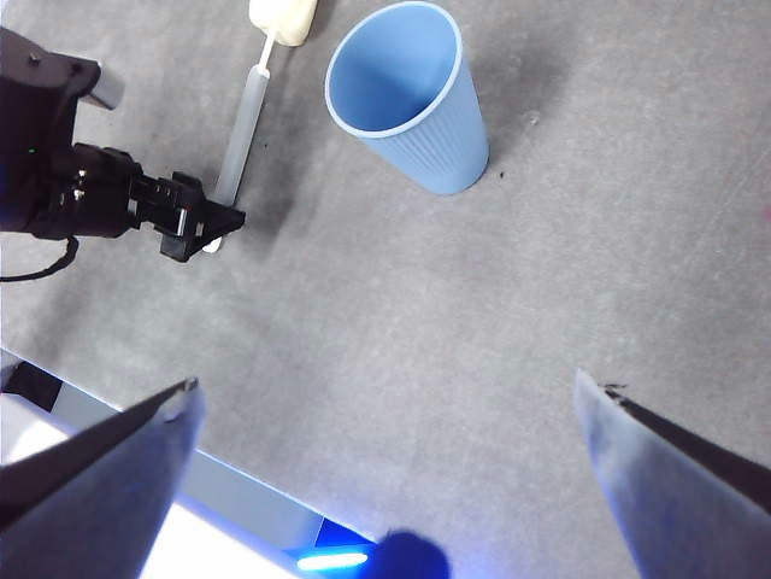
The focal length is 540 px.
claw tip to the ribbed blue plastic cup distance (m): 0.277
